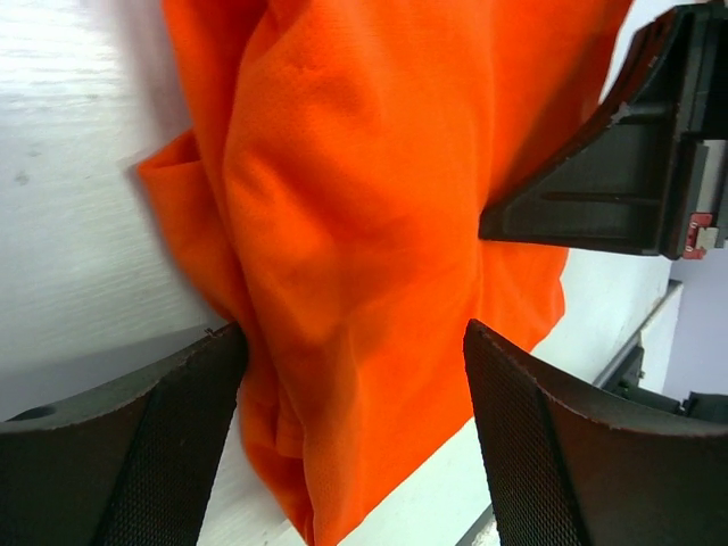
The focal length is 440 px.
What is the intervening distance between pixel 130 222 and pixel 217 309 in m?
0.037

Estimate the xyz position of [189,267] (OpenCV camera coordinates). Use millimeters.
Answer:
(-53, -3, 128)

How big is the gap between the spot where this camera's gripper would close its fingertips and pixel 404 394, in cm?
4.8

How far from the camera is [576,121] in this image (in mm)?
226

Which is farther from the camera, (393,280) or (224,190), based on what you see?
(393,280)

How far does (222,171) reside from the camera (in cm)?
12.0

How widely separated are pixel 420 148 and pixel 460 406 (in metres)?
0.132

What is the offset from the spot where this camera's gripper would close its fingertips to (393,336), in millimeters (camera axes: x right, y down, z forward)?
(16, -2, 21)

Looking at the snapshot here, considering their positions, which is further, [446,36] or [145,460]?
[446,36]

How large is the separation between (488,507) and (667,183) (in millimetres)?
275

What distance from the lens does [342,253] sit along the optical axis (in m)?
0.142

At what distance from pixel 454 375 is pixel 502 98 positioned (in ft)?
0.418

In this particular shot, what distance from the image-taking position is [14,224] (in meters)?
0.098

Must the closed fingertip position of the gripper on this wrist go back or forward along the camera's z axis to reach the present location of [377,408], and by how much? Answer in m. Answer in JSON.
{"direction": "forward", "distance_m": 0.027}

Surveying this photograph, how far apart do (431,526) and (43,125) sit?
28.9 centimetres

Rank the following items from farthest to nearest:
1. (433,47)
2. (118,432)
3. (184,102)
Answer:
1. (433,47)
2. (184,102)
3. (118,432)

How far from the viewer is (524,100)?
20.7 cm

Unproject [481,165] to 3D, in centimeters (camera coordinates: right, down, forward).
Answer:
(4.9, -4.9, 19.6)

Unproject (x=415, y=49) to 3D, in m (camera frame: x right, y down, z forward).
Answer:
(0.014, -0.069, 0.135)

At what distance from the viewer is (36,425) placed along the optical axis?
0.208 feet

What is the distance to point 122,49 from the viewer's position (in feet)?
0.343

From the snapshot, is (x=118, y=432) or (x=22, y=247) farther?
(x=22, y=247)

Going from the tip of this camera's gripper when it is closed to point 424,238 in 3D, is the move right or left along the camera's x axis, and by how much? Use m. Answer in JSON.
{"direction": "right", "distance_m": 0.027}

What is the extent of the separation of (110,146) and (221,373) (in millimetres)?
65

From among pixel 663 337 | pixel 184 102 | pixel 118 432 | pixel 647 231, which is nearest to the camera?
pixel 118 432

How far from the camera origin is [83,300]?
11.1 centimetres

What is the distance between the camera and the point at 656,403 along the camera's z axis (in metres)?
0.476
